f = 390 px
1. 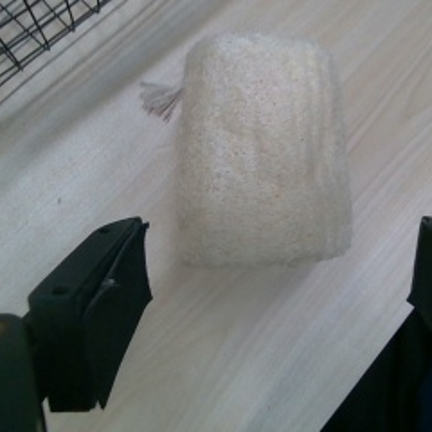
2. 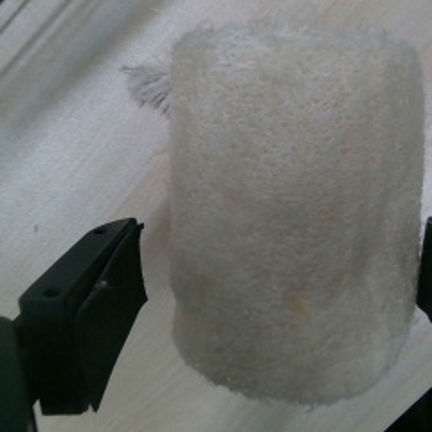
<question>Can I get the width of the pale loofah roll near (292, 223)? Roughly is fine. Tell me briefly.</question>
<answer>I'd put it at 5 centimetres.</answer>
